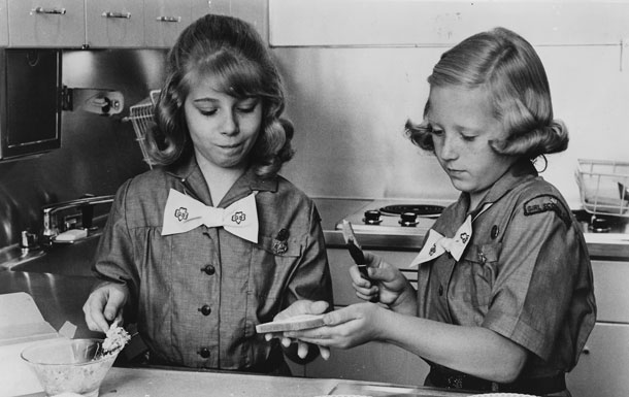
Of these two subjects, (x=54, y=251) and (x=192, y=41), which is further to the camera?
(x=54, y=251)

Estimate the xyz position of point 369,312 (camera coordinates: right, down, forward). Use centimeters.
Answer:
(9, 19, 132)

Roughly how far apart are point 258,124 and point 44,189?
3.54 feet

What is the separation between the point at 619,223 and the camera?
106 inches

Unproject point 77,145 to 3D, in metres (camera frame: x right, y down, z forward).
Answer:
(-0.78, -0.17, 2.64)

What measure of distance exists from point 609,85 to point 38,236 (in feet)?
6.80

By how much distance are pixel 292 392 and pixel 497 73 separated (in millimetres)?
689

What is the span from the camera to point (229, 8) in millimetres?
2922

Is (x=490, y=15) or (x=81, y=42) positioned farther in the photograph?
(x=490, y=15)

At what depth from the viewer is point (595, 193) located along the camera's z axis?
285 centimetres

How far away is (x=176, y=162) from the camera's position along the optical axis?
1.77m

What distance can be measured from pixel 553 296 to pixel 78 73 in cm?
177

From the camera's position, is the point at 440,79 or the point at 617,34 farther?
the point at 617,34

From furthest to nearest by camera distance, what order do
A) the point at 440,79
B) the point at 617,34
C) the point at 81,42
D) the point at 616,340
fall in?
1. the point at 617,34
2. the point at 616,340
3. the point at 81,42
4. the point at 440,79

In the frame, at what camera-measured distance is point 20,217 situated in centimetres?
235

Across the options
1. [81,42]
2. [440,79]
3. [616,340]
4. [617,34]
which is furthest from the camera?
[617,34]

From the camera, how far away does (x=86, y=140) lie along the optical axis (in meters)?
2.69

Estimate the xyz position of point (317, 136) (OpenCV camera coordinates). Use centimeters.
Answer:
(1, -26, 330)

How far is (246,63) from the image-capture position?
5.52 ft

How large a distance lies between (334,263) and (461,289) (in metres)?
1.11

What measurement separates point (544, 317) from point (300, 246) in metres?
0.56

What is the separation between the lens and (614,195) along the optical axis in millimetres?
2857

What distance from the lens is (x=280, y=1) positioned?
328cm
